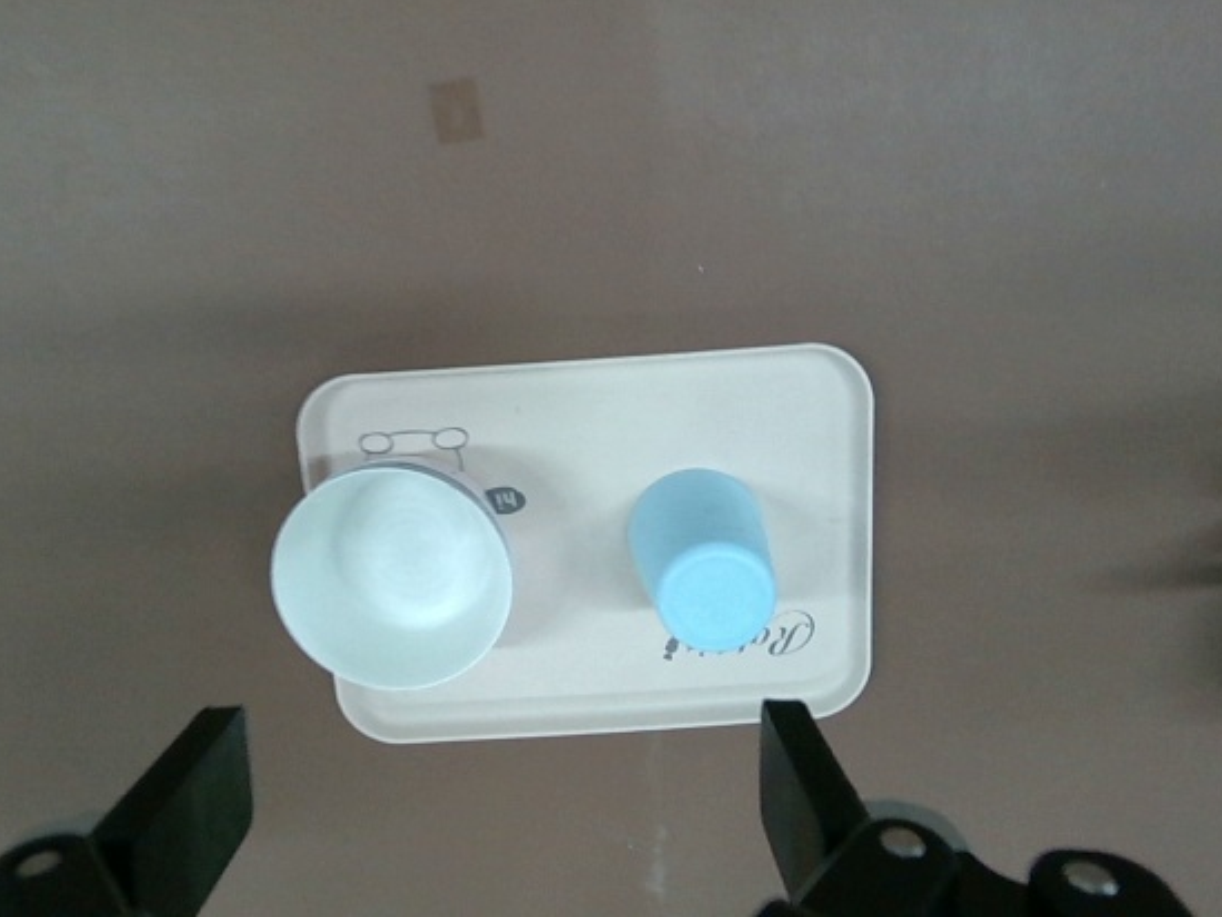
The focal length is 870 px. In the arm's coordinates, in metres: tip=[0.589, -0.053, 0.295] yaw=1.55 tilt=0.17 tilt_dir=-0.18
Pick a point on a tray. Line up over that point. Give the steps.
Tray: pixel (579, 408)
Spot straight below the gripper: (558, 367)
Offset right in the image ≈ 0.010 m
Offset up in the image ≈ -0.023 m
Image right, in the arm's axes = (cos(yaw), sin(yaw)) = (cos(1.55), sin(1.55)) = (0.021, 1.000)
Image up, in the arm's axes = (-sin(yaw), cos(yaw)) = (-1.000, 0.021)
Move = offset right · image right + offset up · image up = 0.010 · (0.021, 1.000) + (-0.023) · (-1.000, 0.021) = (0.023, 0.010) m
Target = tip + move = (0.589, -0.053) + (0.023, 0.010) = (0.612, -0.043) m
Distance to move = √(0.023² + 0.010²) = 0.025 m
Lined up before the move (within 0.02 m)? 0.025 ≥ 0.02, so no
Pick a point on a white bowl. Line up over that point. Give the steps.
White bowl: pixel (395, 577)
Spot straight below the gripper: (558, 367)
Offset right in the image ≈ -0.091 m
Offset up in the image ≈ -0.112 m
Image right, in the arm's axes = (cos(yaw), sin(yaw)) = (cos(1.55), sin(1.55)) = (0.021, 1.000)
Image up, in the arm's axes = (-sin(yaw), cos(yaw)) = (-1.000, 0.021)
Move = offset right · image right + offset up · image up = -0.091 · (0.021, 1.000) + (-0.112) · (-1.000, 0.021) = (0.110, -0.093) m
Target = tip + move = (0.589, -0.053) + (0.110, -0.093) = (0.699, -0.146) m
Distance to move = √(0.110² + (-0.093)²) = 0.144 m
Lined up before the move (within 0.02 m)? 0.144 ≥ 0.02, so no
